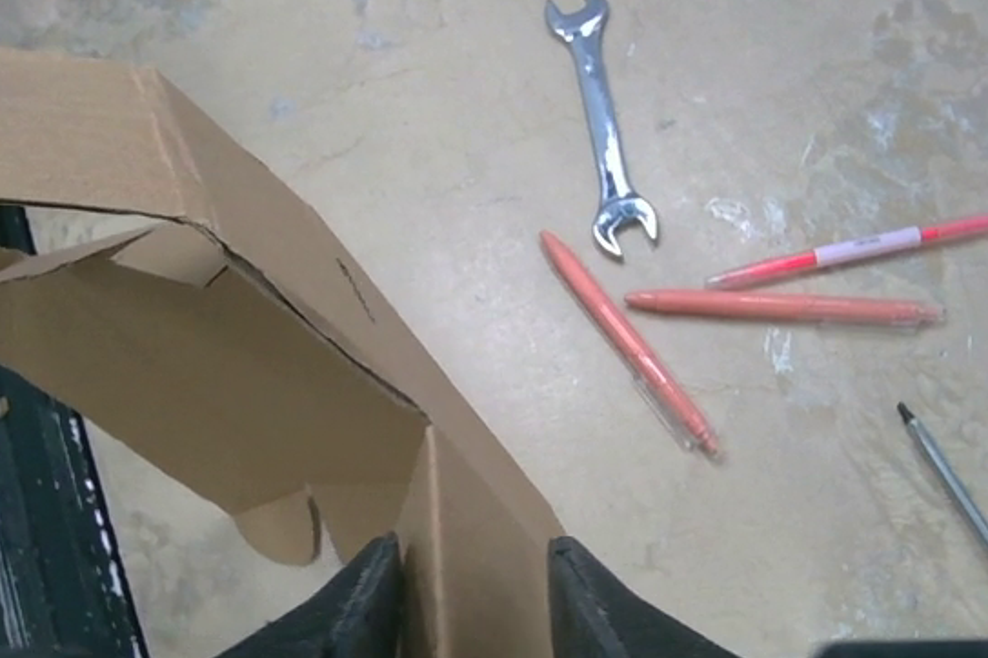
claw tip to the steel wrench distance	38.5 cm.
